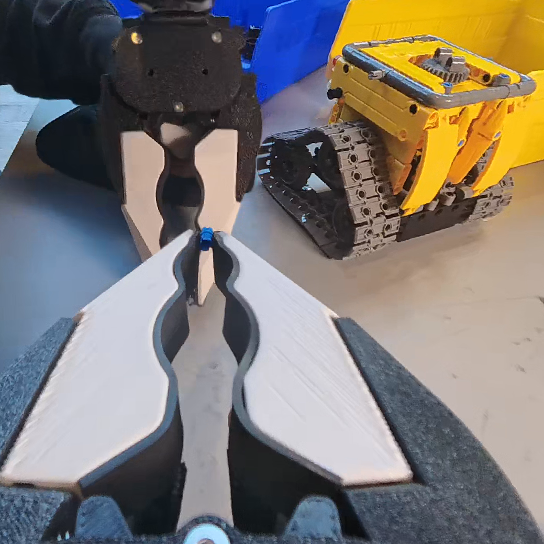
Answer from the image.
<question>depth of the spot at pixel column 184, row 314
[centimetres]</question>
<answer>10.2</answer>
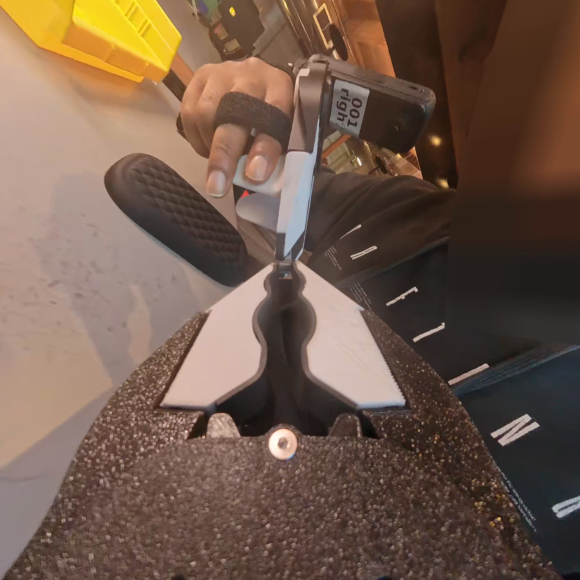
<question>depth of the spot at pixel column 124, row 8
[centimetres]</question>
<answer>37.0</answer>
